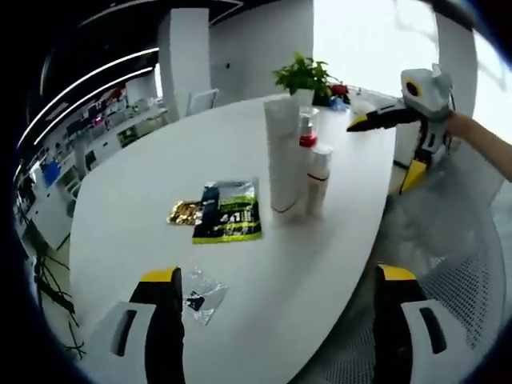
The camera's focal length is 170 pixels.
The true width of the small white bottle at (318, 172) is 2.9 centimeters.
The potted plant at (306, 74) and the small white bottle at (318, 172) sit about 93.2 centimeters from each other.
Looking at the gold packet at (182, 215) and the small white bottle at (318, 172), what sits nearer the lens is the small white bottle.
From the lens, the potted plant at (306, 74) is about 81.1 centimeters away.
